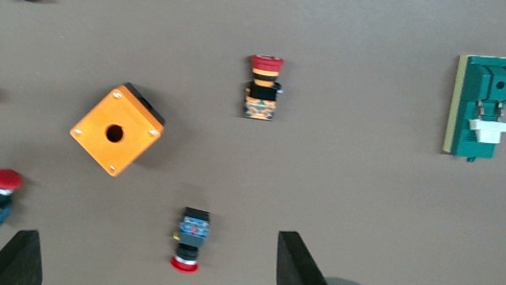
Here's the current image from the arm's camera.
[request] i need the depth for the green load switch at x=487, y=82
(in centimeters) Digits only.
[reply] 44.1
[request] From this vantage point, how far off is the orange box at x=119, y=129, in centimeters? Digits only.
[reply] 46.7
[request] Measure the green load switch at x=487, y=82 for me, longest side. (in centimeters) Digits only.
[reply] 12.2
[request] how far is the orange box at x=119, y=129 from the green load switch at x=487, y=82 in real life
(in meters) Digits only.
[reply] 0.414
